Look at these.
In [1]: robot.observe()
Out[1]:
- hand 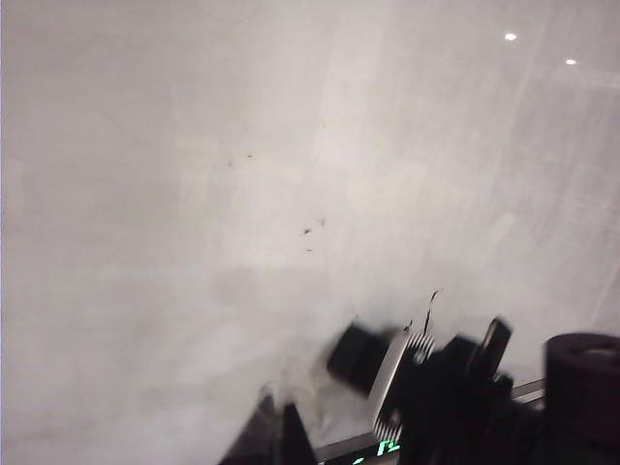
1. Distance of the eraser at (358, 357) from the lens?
36.6 centimeters
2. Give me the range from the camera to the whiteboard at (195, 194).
25.8 centimeters
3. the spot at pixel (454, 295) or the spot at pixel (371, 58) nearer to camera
the spot at pixel (371, 58)
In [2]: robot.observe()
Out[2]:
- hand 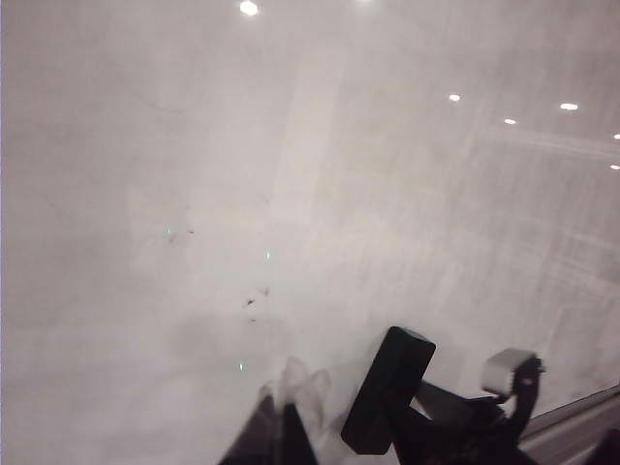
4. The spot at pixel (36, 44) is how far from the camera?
20.7 centimeters
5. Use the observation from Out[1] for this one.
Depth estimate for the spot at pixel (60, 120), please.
21.0 centimeters
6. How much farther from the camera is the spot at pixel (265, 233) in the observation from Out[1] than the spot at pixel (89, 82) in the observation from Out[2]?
6.9 centimeters
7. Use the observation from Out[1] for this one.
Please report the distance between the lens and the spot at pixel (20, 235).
22.2 centimeters
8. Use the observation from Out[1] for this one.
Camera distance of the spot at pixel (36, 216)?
22.2 centimeters
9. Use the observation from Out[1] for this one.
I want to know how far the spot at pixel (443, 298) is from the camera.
42.6 centimeters
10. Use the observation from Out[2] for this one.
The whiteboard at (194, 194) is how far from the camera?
27.4 centimeters
